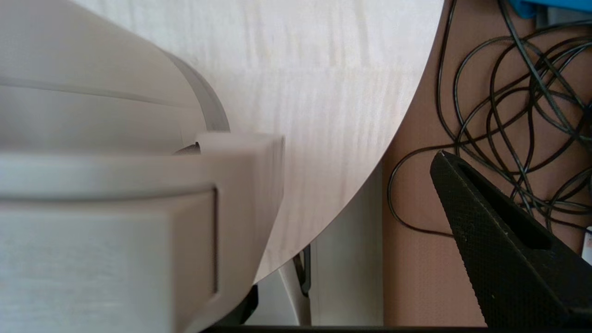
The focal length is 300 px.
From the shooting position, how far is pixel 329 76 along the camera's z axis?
0.202 meters

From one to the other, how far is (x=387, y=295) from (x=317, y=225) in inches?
16.56

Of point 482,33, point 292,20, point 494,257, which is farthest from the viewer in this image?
point 482,33

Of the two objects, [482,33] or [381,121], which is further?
[482,33]

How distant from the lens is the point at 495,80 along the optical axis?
1.552ft

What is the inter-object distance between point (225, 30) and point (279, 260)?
0.167 metres

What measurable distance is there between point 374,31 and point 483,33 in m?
0.383

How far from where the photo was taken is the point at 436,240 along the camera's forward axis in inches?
20.38

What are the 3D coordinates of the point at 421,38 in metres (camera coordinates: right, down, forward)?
(0.083, -0.086, 0.197)

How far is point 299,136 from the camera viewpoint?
0.209 m

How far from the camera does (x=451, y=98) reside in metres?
0.483

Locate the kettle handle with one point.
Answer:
(138, 231)

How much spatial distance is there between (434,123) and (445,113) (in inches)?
0.90

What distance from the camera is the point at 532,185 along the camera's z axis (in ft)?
1.624

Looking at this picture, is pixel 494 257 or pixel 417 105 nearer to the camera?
pixel 494 257

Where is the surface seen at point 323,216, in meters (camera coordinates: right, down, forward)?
(0.019, 0.036, 0.218)

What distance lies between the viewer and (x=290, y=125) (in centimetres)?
20.8

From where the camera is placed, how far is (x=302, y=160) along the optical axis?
0.695ft
